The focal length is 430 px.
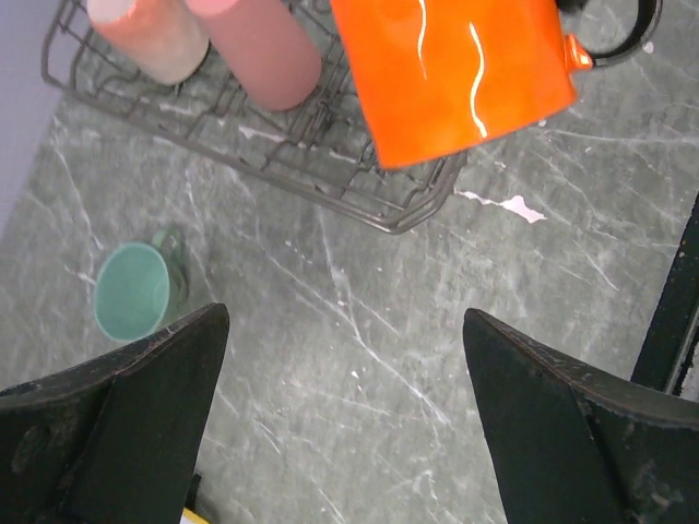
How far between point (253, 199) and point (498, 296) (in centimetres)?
26.2

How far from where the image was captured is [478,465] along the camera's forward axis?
0.360 m

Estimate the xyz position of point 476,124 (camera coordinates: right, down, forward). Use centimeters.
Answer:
(4.6, -5.0, 15.3)

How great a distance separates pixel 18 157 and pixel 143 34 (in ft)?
0.832

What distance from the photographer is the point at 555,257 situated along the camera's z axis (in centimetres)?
36.6

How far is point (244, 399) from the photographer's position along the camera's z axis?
1.388 feet

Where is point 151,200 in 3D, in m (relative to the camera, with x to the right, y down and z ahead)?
(-0.225, -0.074, 0.487)

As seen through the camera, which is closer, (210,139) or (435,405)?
(435,405)

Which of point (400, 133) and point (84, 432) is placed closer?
point (84, 432)

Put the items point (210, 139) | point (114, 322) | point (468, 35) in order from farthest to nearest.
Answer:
point (210, 139), point (114, 322), point (468, 35)

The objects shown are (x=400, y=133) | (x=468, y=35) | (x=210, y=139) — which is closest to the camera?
(x=468, y=35)

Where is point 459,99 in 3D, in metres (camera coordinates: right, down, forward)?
(0.039, -0.058, 0.149)

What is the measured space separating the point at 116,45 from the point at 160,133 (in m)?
0.098

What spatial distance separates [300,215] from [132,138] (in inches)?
9.59

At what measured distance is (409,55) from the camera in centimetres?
14.9

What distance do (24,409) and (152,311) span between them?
1.396 feet

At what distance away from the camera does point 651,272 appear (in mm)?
345

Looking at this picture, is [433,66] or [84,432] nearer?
[84,432]

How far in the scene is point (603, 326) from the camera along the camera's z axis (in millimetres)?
349

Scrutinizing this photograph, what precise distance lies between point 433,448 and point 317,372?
123 millimetres

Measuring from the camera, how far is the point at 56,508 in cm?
6.7

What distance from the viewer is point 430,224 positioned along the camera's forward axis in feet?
1.307

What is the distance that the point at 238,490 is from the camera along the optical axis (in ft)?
1.350
